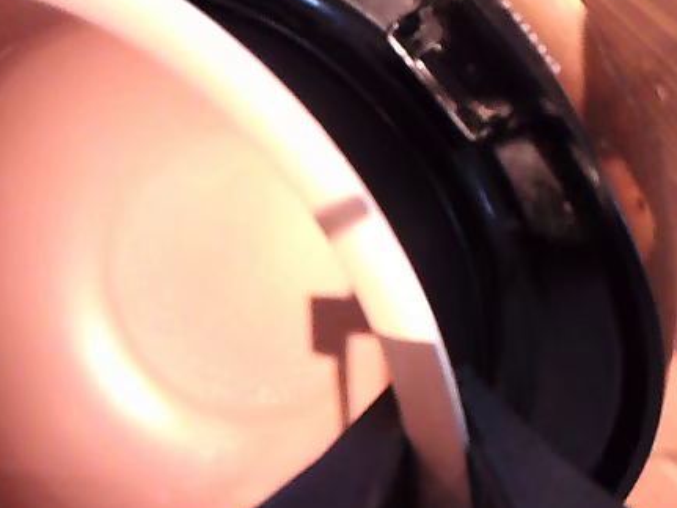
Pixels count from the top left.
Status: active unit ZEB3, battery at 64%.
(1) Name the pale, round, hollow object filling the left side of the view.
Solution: A pot or bowl
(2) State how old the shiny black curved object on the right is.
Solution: I can't tell its age from the photo.
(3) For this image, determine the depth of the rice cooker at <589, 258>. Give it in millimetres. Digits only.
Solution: 147
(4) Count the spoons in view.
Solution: None
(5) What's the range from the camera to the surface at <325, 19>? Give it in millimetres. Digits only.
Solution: 148
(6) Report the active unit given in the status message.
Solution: ZEB3
